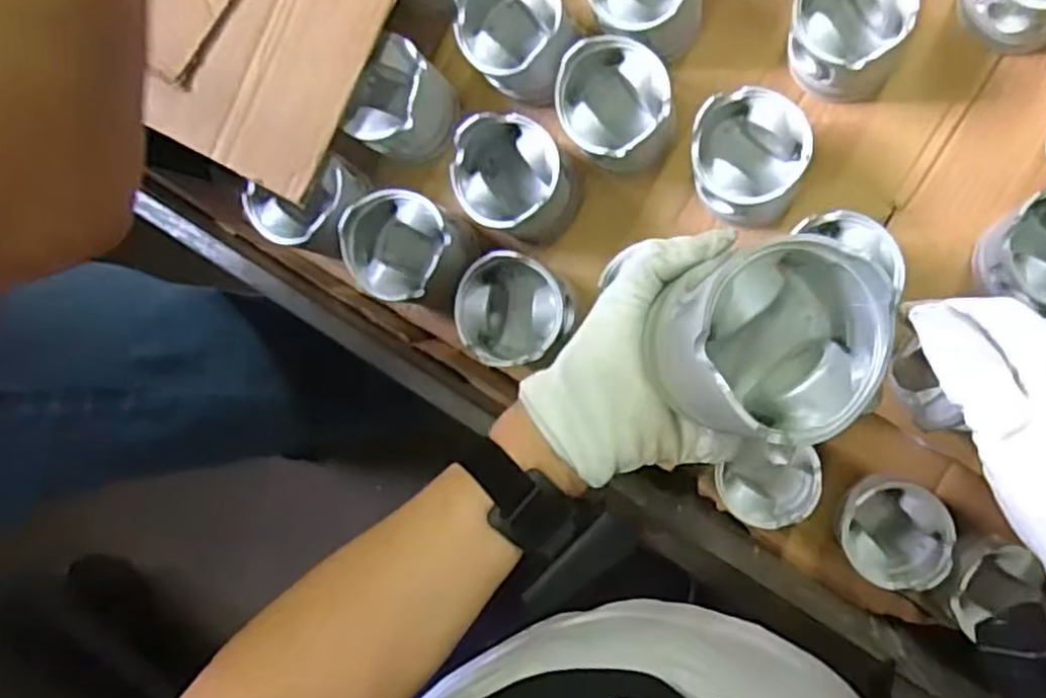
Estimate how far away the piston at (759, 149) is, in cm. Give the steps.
Edge pixels: (752, 86), (752, 228)
Real size ≈ 11.7 cm
Size in the image = 228 - 86 = 142 px
Focal length ≈ 740 px
Distance from the camera = focal length · real size / size in the image = 740 · 11.7 / 142 = 61.0 cm
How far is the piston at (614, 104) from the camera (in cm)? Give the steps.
Edge pixels: (615, 35), (616, 173)
Real size ≈ 11.8 cm
Size in the image = √((616 - 615)² + (173 - 35)²) = 138 px
Distance from the camera = focal length · real size / size in the image = 740 · 11.8 / 138 = 63.3 cm
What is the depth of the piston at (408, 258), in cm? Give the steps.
Edge pixels: (339, 250), (480, 250)
Real size ≈ 12.3 cm
Size in the image = 480 - 339 = 141 px
Distance from the camera = focal length · real size / size in the image = 740 · 12.3 / 141 = 64.6 cm
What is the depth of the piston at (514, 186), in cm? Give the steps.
Edge pixels: (514, 112), (514, 241)
Real size ≈ 11.0 cm
Size in the image = 241 - 112 = 129 px
Distance from the camera = focal length · real size / size in the image = 740 · 11.0 / 129 = 63.1 cm
